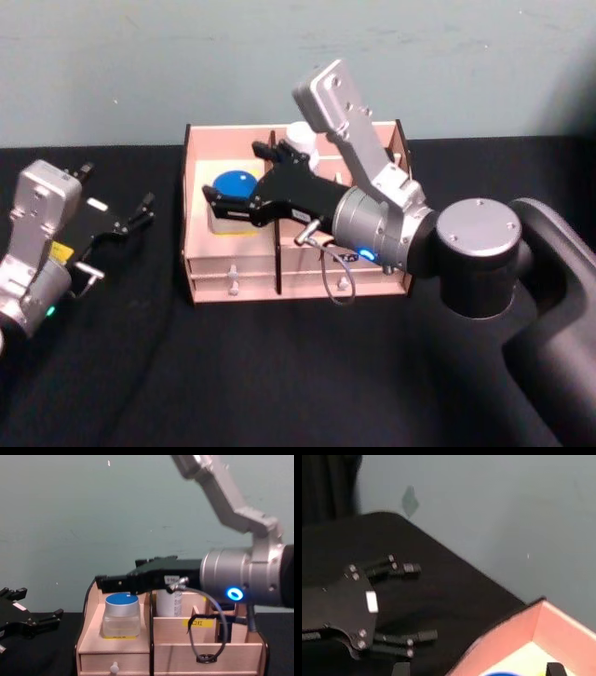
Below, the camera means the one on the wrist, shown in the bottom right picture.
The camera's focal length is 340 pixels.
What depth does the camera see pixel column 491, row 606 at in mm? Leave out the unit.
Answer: 540
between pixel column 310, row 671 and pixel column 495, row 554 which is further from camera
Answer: pixel column 495, row 554
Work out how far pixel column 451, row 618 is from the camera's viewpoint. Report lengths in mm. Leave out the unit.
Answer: 507
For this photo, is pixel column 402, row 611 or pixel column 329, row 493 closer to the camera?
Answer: pixel column 402, row 611
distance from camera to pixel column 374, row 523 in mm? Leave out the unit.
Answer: 757
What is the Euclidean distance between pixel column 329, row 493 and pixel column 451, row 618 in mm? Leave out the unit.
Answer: 564
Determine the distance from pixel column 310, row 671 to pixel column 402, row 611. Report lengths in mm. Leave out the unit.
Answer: 154
